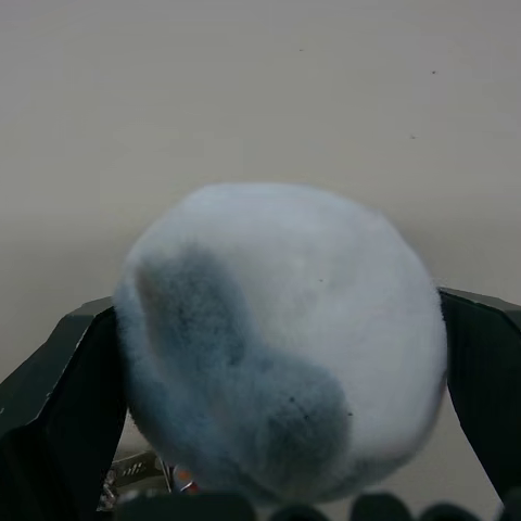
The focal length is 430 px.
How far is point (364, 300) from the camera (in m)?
0.074
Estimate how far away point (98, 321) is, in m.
0.075
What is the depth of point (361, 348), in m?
0.071
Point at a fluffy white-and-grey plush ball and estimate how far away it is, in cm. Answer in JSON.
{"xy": [283, 333], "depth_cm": 6.9}
